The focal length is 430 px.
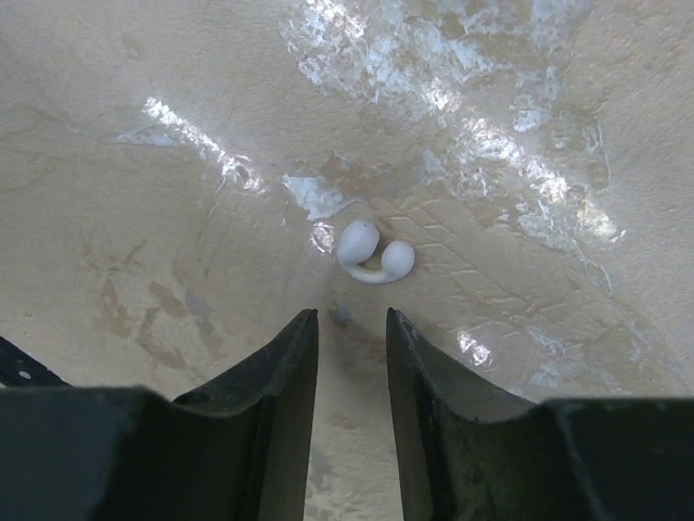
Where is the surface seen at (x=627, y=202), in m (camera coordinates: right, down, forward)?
(0.095, -0.023, 0.147)

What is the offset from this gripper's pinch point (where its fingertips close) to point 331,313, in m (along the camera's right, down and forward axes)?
(-0.008, 0.000, 0.021)

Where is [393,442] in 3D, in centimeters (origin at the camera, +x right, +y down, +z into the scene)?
(1.6, 7.5, 18.2)

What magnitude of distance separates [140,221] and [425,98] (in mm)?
120

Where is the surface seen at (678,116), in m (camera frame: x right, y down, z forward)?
(0.106, -0.049, 0.139)

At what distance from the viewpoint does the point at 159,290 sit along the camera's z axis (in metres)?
0.18

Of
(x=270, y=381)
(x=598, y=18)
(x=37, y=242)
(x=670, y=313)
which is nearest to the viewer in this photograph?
(x=270, y=381)

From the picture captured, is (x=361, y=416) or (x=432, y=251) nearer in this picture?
(x=432, y=251)

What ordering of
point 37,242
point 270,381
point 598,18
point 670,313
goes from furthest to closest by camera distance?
point 37,242 → point 670,313 → point 598,18 → point 270,381

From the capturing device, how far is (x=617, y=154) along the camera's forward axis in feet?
0.47

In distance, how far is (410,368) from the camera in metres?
0.09

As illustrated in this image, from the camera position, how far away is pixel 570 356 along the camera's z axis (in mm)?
164

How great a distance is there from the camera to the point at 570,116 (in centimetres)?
14.2

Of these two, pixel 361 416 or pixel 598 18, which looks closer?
pixel 598 18

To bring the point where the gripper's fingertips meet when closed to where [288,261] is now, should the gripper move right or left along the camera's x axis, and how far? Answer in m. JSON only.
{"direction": "left", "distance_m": 0.025}

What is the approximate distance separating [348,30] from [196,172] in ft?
0.25

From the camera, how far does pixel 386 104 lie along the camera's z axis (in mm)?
148

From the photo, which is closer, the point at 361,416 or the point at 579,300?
the point at 579,300

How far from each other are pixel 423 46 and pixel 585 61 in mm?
53

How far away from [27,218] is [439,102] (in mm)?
172

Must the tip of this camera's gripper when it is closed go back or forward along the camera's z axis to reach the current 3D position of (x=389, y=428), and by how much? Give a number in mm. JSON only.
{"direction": "forward", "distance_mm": 32}

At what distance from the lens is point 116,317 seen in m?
0.18

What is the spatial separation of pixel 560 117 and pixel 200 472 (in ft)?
0.49

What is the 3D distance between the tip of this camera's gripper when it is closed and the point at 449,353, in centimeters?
4.6

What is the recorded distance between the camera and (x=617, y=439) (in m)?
0.03

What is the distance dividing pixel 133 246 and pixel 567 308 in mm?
172

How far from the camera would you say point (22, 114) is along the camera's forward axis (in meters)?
0.16
